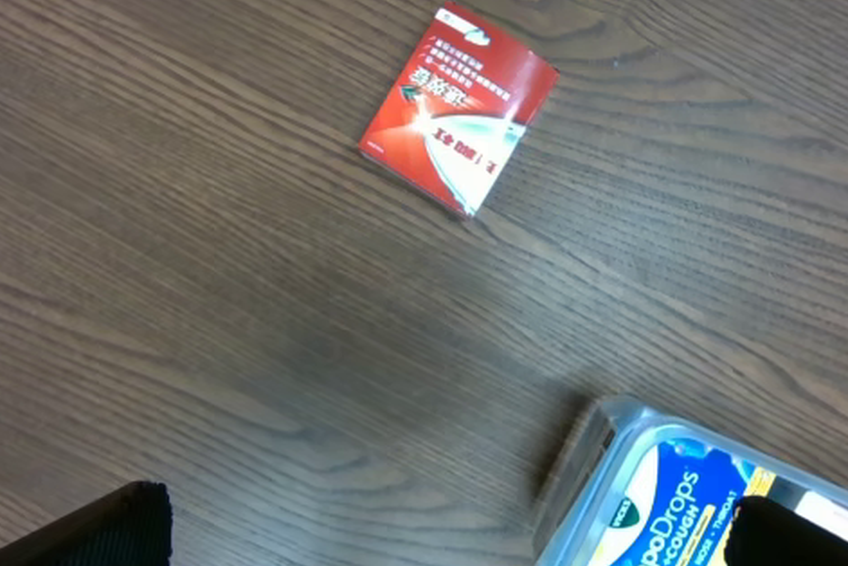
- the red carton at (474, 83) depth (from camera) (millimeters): 293
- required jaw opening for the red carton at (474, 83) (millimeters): 68
